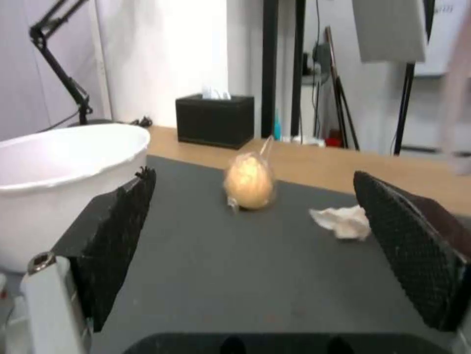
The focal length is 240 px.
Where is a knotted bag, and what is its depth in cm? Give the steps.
Position in the image: (249, 182)
Opposite edges: (225, 174), (273, 173)
Size in the image = sqrt((273 - 225)^2 + (174 - 173)^2) = 48 px
Physical size ≈ 8.0 cm
Depth = focal length * physical size / size in the image = 240 * 8.0 / 48 = 40.0 cm
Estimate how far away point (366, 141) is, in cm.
254.2
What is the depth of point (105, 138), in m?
0.441
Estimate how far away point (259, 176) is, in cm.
37.9
